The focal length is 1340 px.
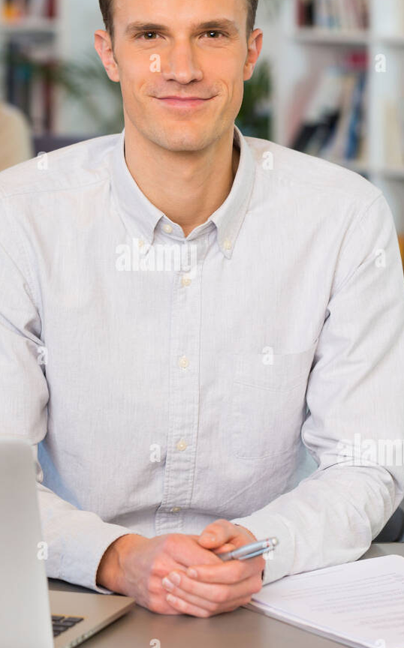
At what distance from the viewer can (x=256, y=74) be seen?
5.19 meters

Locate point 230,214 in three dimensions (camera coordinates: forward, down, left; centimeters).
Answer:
(180, -15, -4)

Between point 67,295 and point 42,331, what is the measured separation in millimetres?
61

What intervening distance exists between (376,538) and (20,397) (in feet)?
1.72

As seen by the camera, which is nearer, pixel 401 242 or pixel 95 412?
pixel 95 412

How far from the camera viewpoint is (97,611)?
1.36m

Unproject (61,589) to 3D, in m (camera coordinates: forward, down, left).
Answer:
(1.48, 0.29, 0.15)

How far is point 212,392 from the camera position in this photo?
176 cm

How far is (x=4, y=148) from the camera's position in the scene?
406 centimetres

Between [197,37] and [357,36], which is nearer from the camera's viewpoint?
[197,37]

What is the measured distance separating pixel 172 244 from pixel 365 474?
395mm

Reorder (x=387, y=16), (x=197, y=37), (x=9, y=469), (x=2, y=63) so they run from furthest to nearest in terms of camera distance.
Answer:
(x=2, y=63)
(x=387, y=16)
(x=197, y=37)
(x=9, y=469)

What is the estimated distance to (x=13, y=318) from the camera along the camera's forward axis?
68.0 inches

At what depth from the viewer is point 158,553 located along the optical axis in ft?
4.67

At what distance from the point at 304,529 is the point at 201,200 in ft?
1.68

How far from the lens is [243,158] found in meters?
1.86

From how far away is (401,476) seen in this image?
1.73 metres

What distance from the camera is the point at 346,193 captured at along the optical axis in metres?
1.86

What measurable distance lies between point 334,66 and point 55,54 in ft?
3.96

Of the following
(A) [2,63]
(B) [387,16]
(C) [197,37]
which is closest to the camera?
(C) [197,37]

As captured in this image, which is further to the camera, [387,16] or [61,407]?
[387,16]

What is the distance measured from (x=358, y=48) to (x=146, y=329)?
3.58 meters

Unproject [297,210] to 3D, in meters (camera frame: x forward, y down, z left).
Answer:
(1.84, -0.16, -0.13)
